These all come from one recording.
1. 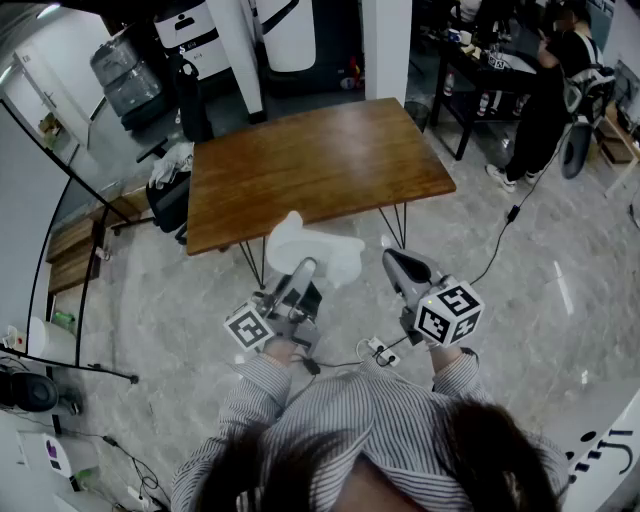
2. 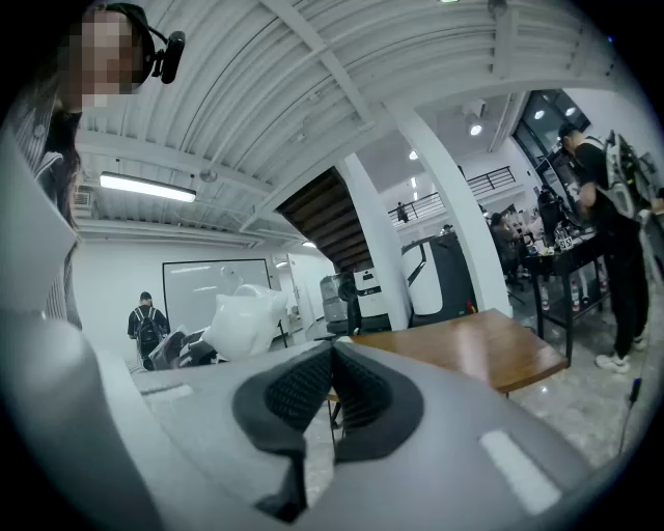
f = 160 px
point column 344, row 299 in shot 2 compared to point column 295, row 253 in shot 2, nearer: point column 344, row 299 in shot 2
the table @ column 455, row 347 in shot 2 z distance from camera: 0.5 metres
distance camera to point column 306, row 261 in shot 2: 4.3 metres
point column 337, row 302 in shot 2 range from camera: 2.7 metres
